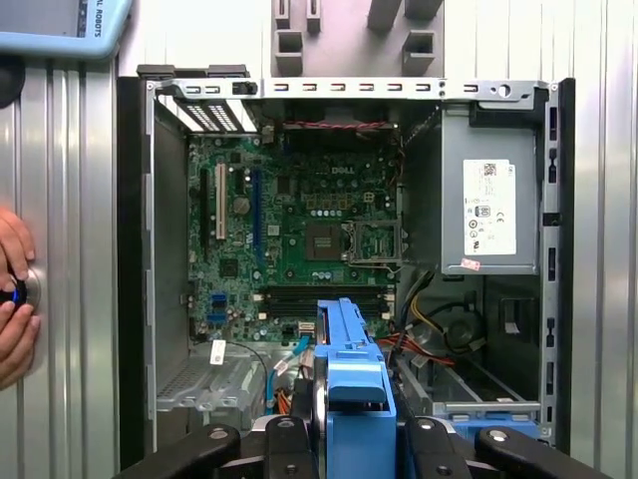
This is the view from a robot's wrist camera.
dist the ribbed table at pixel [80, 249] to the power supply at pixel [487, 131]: 47 cm
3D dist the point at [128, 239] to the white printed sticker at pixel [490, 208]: 29 cm
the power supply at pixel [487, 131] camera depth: 32 cm
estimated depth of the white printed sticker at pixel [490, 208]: 32 cm
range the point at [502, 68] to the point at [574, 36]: 10 cm
